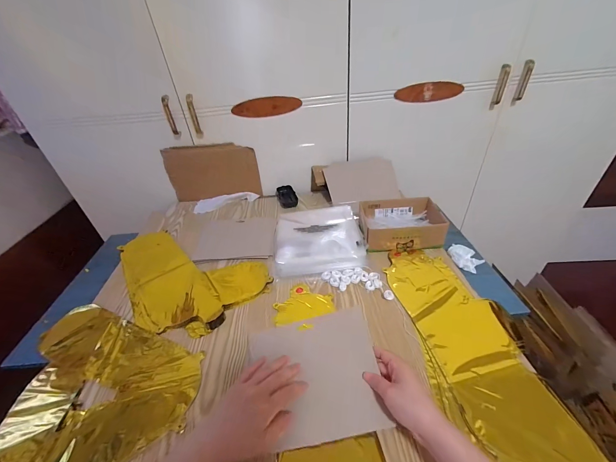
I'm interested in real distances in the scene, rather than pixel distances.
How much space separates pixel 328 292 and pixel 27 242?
96.1cm

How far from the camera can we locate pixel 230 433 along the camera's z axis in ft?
1.027

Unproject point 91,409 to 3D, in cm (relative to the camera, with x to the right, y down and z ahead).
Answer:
(-33.0, 27.2, 40.9)

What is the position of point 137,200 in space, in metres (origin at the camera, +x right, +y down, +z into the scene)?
(-0.739, -0.135, 1.163)

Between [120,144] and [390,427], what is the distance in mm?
1264

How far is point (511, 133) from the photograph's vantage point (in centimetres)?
120.3

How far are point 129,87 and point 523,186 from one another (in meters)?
1.731

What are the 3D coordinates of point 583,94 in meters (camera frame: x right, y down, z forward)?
(1.019, -0.507, 0.996)

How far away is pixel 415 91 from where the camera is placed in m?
0.776

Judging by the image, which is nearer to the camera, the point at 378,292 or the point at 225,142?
the point at 378,292

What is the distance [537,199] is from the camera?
1.208 meters

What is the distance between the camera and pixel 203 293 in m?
0.571

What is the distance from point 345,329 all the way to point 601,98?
4.221 feet

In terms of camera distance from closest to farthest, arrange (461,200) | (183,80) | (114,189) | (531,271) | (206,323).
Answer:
(206,323), (183,80), (461,200), (114,189), (531,271)

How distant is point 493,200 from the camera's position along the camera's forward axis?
1.351 m

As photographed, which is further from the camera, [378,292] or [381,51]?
[381,51]

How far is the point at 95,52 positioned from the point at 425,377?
1339 mm

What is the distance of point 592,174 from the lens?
103.3cm

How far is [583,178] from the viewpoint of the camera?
106.2 centimetres

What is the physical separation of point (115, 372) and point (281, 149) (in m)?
0.664

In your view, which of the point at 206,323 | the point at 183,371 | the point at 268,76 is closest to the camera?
the point at 183,371

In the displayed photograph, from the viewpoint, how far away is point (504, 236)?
135.5 cm

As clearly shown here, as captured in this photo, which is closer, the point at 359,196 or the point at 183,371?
the point at 183,371
